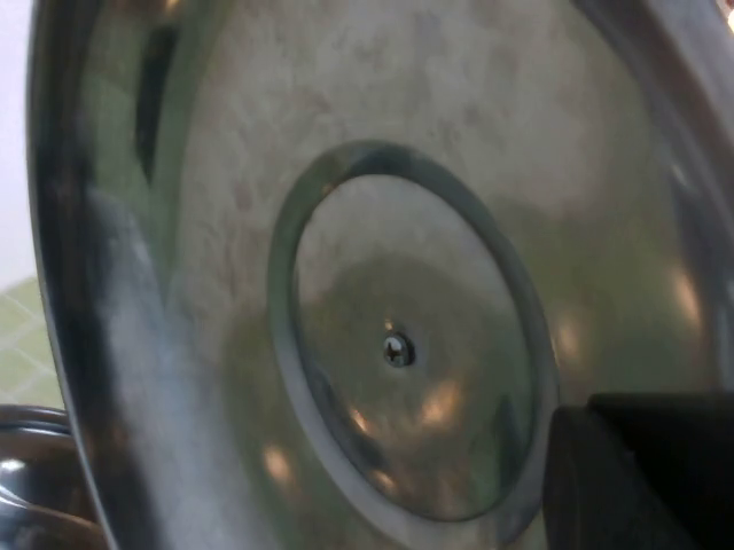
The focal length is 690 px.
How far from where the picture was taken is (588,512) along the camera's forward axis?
0.263 feet

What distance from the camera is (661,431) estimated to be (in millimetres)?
96

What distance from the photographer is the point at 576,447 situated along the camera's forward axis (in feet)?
0.31

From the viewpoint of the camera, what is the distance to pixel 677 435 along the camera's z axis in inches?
3.72

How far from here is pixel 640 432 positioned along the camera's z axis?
99mm

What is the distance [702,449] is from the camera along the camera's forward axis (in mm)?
91
